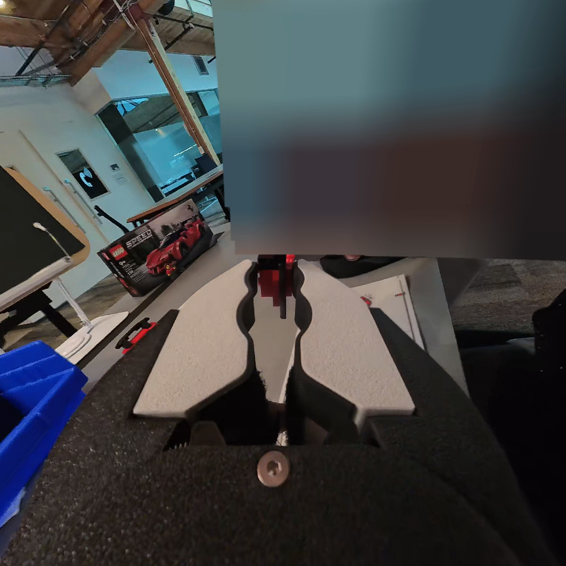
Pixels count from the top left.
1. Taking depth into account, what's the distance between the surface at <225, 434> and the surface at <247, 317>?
154 mm
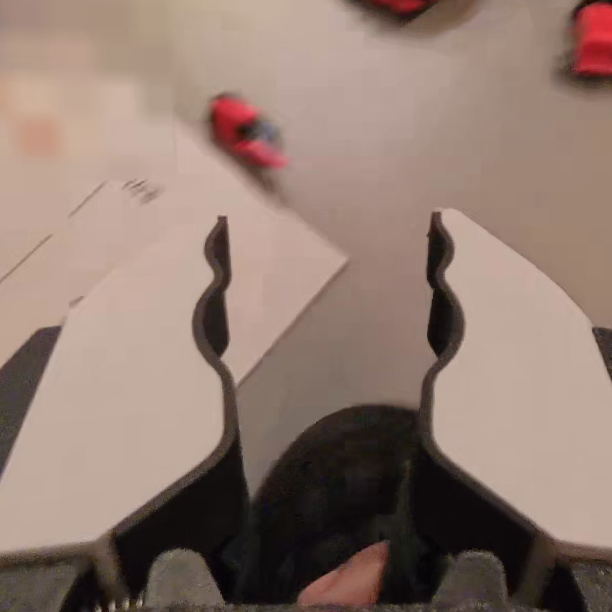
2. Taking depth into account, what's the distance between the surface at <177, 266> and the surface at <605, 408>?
73 mm
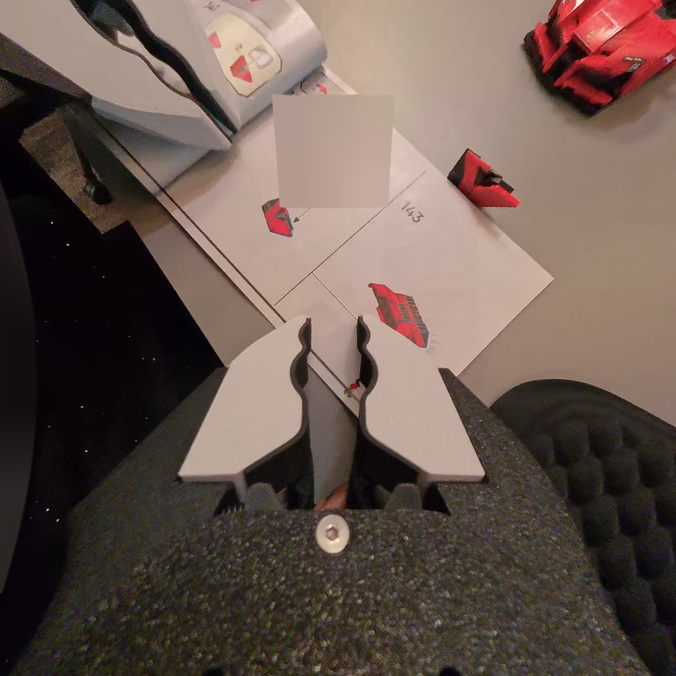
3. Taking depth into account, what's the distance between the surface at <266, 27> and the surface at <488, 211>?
153 mm
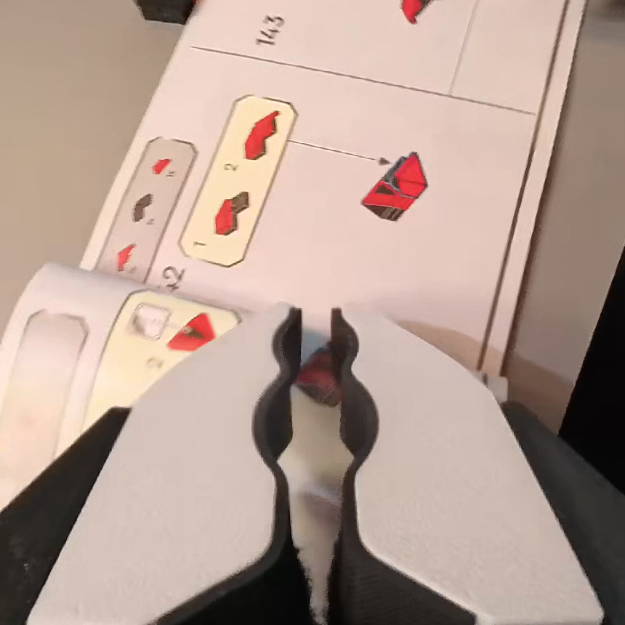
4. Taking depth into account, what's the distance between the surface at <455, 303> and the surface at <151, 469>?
108 mm
